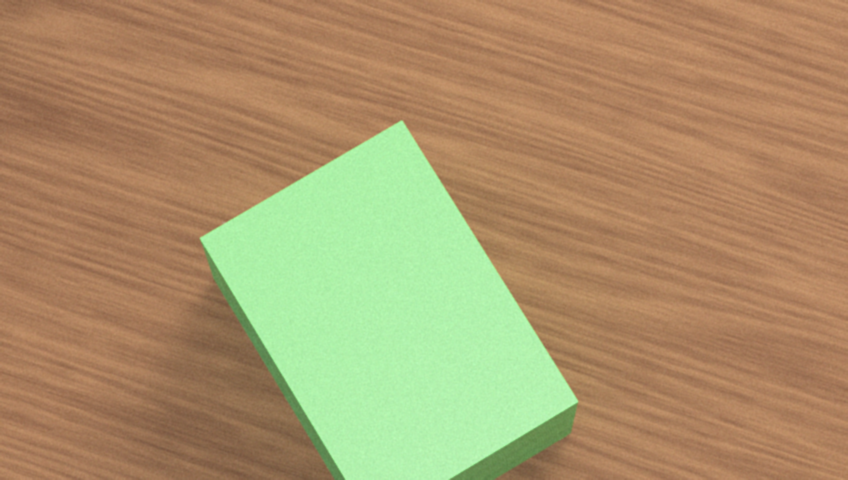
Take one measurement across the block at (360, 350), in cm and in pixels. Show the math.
Actual span ≈ 5.4 cm
Edge pixels: (285, 396), (494, 270)
Span in pixels = √((494 − 285)² + (396 − 270)²) = 244 px
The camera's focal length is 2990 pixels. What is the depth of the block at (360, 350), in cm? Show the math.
Distance = focal length × actual span / span in pixels = 2990 × 5.4 / 244 = 66.2 cm
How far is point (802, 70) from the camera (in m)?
0.700
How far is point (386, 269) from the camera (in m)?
0.649
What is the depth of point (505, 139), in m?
0.696
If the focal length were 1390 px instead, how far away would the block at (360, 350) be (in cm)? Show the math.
Distance = focal length × actual span / span in pixels = 1390 × 5.4 / 244 = 30.8 cm
